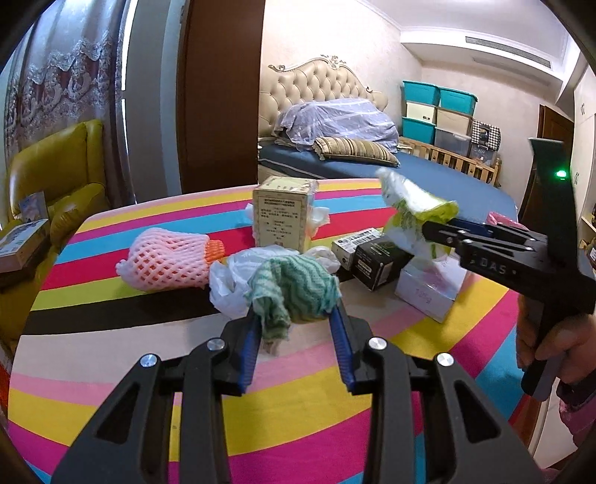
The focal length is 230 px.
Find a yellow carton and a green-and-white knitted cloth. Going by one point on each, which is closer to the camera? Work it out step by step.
Yellow carton: pixel (282, 216), depth ≈ 20.9 cm
Green-and-white knitted cloth: pixel (294, 282), depth ≈ 10.2 cm
Comparison: 10.2 < 20.9
Closer: green-and-white knitted cloth
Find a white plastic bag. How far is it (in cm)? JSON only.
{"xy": [231, 279], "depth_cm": 17.1}
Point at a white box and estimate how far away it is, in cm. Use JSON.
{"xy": [428, 293], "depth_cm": 19.9}
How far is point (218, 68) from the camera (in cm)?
51.5
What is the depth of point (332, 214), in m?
0.396
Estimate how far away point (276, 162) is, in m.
1.734
